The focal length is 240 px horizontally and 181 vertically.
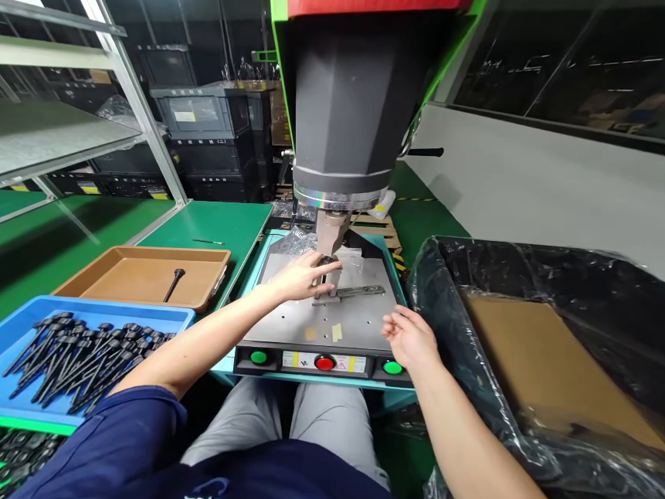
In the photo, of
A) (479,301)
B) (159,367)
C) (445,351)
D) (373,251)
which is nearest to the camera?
(159,367)

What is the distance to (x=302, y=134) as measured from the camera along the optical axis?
282mm

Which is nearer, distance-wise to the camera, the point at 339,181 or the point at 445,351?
the point at 339,181

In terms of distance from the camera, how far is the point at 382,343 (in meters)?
0.556

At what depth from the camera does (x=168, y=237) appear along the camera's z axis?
81.9 centimetres

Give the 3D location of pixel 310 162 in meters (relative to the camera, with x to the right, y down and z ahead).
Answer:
(-0.029, -0.146, 0.297)

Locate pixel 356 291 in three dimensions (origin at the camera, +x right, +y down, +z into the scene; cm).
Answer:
(5.7, 14.5, 65.5)

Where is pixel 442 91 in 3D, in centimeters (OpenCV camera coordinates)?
(135.0, -262.1, 315.4)

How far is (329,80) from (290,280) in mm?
355

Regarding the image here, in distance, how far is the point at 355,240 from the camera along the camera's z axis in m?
0.867

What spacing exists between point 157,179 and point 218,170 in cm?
43.6

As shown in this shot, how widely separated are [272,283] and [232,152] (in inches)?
50.78

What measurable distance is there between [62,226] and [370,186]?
1.247m

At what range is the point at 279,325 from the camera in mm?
559

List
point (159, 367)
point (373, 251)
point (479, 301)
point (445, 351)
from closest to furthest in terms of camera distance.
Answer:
point (159, 367) → point (445, 351) → point (373, 251) → point (479, 301)

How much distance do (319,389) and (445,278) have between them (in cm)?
46.6

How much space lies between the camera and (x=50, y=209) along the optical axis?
0.908 meters

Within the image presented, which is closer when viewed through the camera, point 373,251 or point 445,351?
point 445,351

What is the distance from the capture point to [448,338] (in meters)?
0.574

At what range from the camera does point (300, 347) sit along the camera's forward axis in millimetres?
536

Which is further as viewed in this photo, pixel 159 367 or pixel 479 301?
pixel 479 301

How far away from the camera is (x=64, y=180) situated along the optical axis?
51.20 inches

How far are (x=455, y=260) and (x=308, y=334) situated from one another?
56.0 cm
